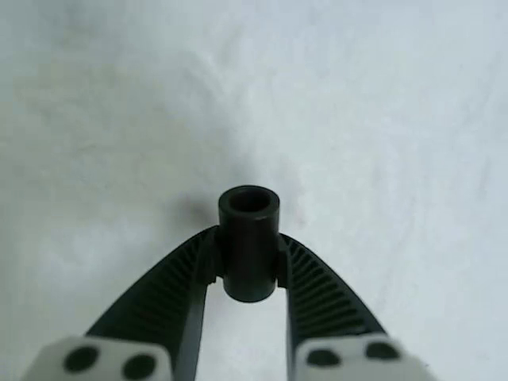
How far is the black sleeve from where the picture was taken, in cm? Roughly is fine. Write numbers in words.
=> eleven centimetres
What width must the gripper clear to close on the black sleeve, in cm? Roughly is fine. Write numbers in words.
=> two centimetres
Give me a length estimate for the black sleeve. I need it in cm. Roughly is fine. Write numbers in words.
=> four centimetres
